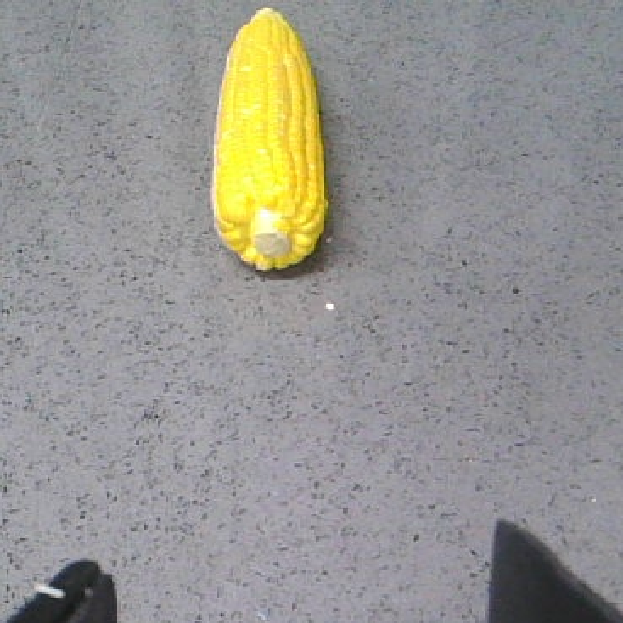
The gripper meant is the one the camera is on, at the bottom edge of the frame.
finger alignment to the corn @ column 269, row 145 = 1 cm left, then 4 cm up
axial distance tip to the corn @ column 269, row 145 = 27 cm
